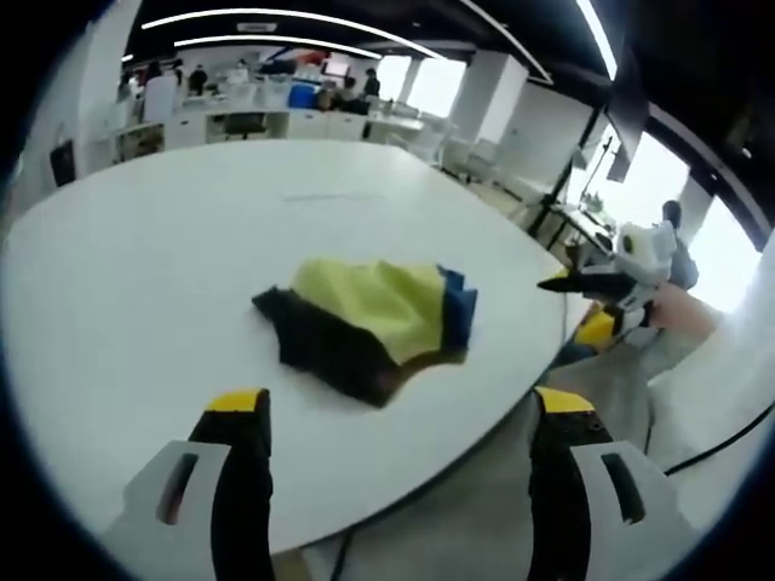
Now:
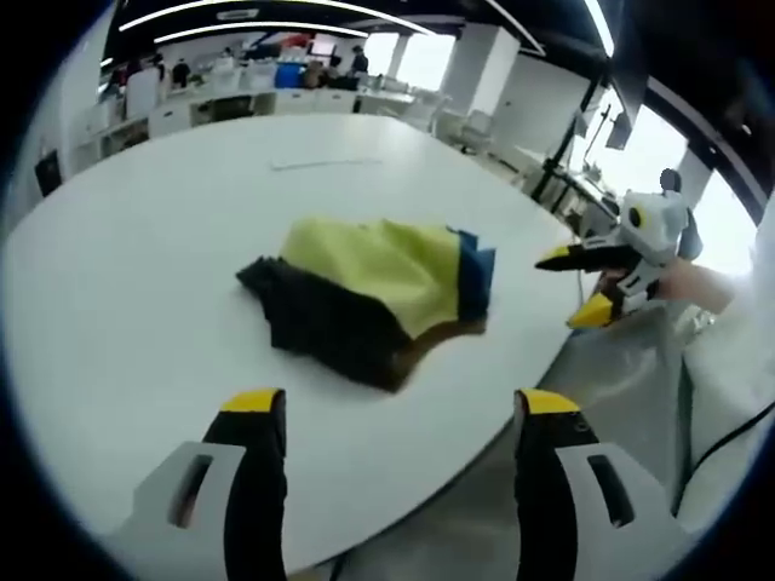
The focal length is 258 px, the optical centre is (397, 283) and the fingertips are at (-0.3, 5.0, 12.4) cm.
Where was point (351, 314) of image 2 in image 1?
[347, 341]
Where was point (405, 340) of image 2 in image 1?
[391, 366]
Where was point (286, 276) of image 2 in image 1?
[297, 307]
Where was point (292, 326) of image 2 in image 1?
[298, 347]
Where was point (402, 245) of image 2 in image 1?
[395, 284]
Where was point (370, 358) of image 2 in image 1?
[361, 378]
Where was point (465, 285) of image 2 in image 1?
[448, 320]
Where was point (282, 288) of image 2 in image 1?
[293, 317]
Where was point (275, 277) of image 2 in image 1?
[288, 308]
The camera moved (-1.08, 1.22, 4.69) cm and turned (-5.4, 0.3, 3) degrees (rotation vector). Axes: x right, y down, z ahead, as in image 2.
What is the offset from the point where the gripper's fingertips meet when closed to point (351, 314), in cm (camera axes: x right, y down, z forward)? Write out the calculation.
Same point in image 1: (347, 341)
Lens distortion: small
With the camera's turn undone = (347, 341) rotated by (5.4, -0.3, -3) degrees = (349, 318)
Disparity in y = 318 - 314 = 4 px, too small to triangulate
Depth by eye: about 19.8 cm
Right of the camera = (x - centre x) * depth / focal length = (351 - 397) * 19.8 / 258 = -3.5 cm
Down from the camera = (y - centre y) * depth / focal length = (314 - 283) * 19.8 / 258 = 2.4 cm
Offset = (right, down, depth) - fingertips = (-3.5, 2.4, 19.8) - (-0.3, 5.0, 12.4) = (-3.2, -2.6, 7.4) cm
Would closing now pinch that exact spot? no
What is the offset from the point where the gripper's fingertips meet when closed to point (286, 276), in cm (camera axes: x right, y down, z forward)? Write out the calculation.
Same point in image 1: (297, 307)
Lens distortion: too large to triangulate
Depth by eye: about 19.4 cm
Right of the camera: about -9.0 cm
Down from the camera: about -0.6 cm
Offset = (right, down, depth) - fingertips = (-9.0, -0.6, 19.4) - (-0.3, 5.0, 12.4) = (-8.7, -5.6, 7.0) cm
Would closing now pinch that exact spot? no
